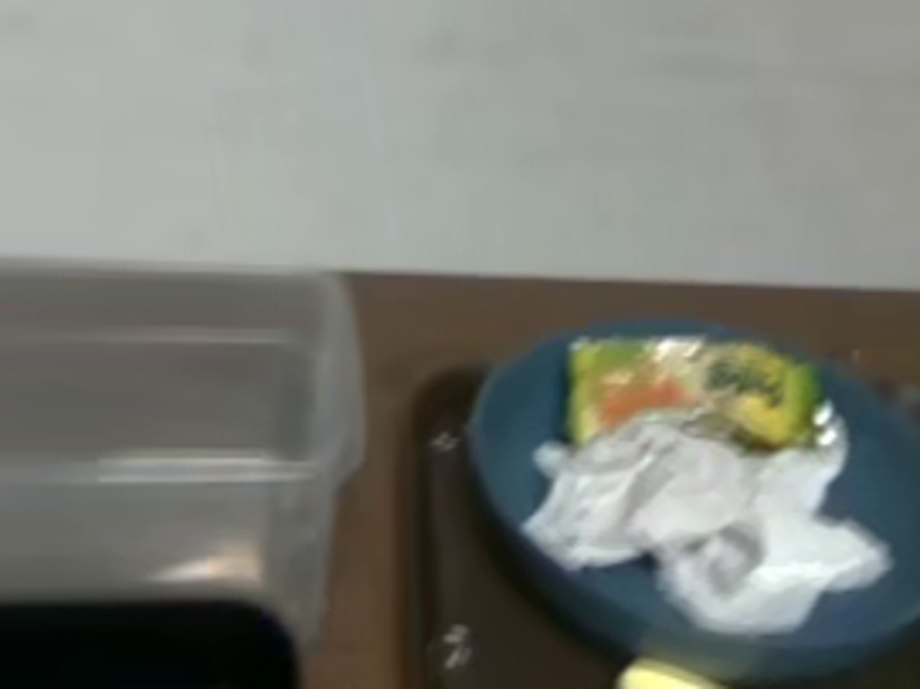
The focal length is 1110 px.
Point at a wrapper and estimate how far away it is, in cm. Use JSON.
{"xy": [701, 398], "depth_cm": 50.8}
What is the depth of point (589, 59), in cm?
61.4
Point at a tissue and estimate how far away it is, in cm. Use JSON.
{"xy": [718, 517], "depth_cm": 44.1}
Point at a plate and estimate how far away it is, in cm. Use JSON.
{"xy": [908, 510], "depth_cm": 47.0}
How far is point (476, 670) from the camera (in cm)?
40.6
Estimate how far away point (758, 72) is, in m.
0.627
